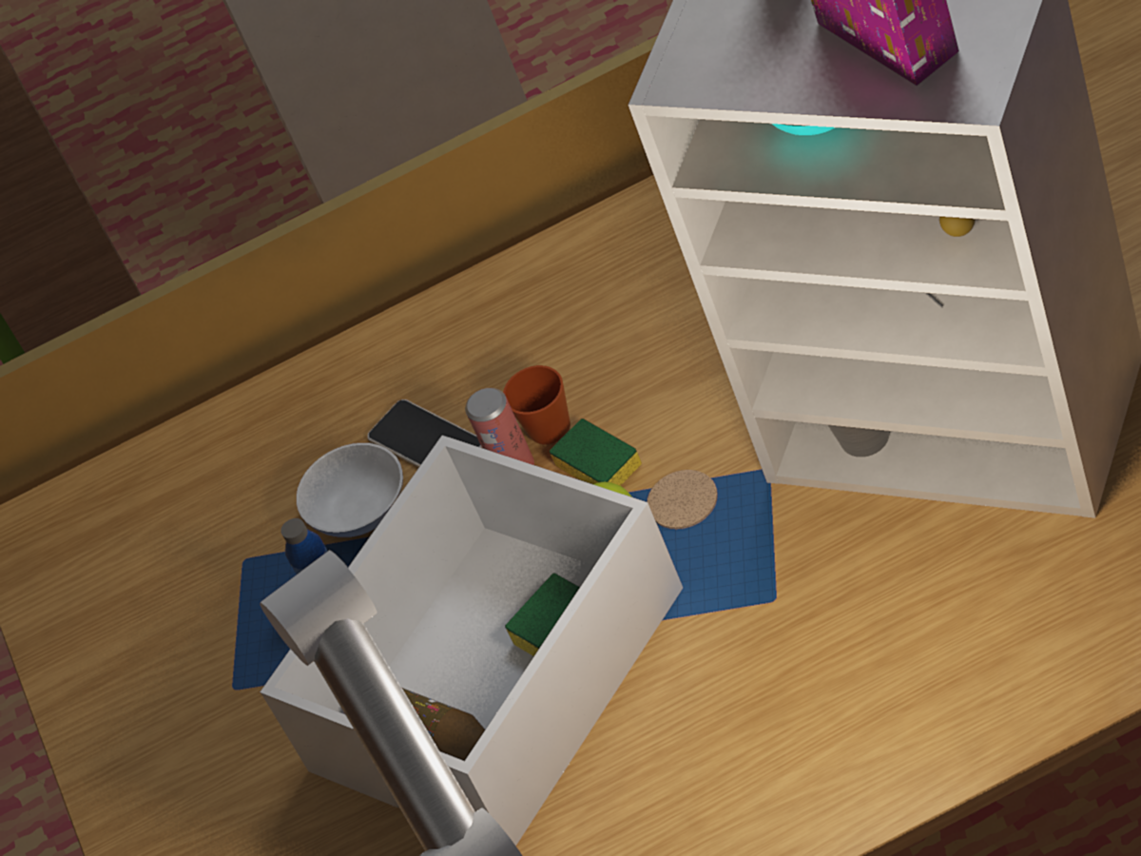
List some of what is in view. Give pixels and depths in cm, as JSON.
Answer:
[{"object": "can", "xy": [497, 425], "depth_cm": 396.5}, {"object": "sponge", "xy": [594, 455], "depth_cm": 400.4}]

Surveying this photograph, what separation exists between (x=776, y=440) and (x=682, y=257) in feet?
1.319

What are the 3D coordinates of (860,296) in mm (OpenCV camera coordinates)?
(334, -152, 3717)

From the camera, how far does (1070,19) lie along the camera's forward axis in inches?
137.02

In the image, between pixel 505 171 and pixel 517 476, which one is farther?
pixel 505 171

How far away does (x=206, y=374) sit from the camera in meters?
4.303

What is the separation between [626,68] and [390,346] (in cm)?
48.0

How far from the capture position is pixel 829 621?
12.417 feet

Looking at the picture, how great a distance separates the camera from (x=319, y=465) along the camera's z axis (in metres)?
4.106

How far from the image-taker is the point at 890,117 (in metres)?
3.331

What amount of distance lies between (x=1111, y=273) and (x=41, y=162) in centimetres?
206.8

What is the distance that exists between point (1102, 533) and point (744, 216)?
0.566m

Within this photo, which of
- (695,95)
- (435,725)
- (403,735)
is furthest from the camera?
(435,725)

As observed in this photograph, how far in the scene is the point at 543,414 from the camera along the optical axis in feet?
13.184

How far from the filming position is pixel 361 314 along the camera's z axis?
4338 mm

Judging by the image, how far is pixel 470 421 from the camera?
13.047 ft

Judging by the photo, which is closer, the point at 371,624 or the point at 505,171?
the point at 371,624

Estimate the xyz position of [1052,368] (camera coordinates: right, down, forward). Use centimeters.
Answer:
(53.4, -6.6, 357.3)
